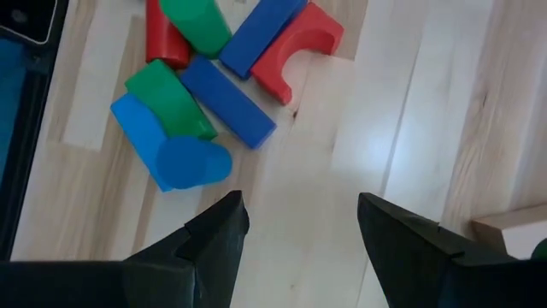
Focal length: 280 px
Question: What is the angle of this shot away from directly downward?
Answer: 5°.

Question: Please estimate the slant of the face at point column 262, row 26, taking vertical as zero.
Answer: 89°.

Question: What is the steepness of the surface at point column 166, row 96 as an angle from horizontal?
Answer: 33°.

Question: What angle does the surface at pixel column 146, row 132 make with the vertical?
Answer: 88°.

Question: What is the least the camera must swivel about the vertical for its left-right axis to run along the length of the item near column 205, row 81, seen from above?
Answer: 44°.

